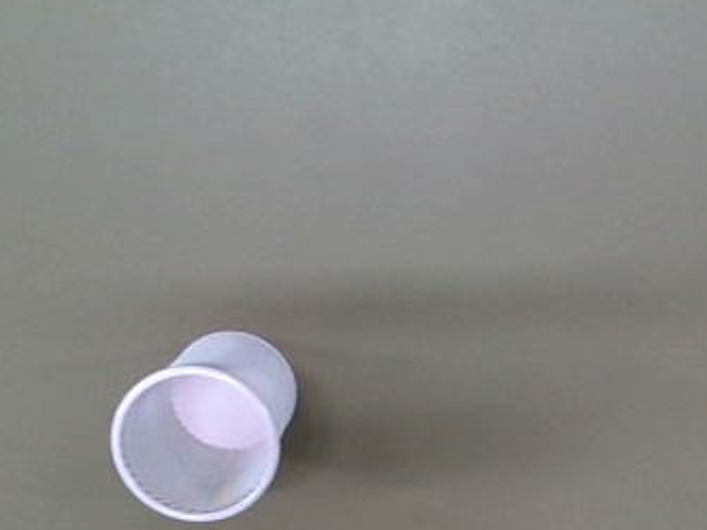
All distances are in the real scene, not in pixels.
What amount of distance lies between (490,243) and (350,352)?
115mm

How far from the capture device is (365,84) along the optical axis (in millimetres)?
512

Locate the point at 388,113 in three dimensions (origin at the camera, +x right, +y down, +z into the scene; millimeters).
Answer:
(23, -92, 513)

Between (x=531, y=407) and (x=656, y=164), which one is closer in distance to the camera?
(x=656, y=164)

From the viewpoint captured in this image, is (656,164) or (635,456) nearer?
(656,164)

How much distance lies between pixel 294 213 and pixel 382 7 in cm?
13.5

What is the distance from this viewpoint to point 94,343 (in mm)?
553

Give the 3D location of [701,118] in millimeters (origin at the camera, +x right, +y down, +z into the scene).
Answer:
(215, -91, 497)

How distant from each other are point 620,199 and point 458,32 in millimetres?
143

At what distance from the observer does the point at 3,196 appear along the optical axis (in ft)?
1.78

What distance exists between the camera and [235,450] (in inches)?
21.82

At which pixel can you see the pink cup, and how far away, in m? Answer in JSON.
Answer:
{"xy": [194, 443], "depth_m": 0.549}

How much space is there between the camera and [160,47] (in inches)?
20.40

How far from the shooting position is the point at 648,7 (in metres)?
0.49

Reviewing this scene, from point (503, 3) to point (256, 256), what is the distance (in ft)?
0.71

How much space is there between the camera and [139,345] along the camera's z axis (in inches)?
21.70

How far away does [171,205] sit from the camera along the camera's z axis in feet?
1.75

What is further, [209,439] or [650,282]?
[209,439]
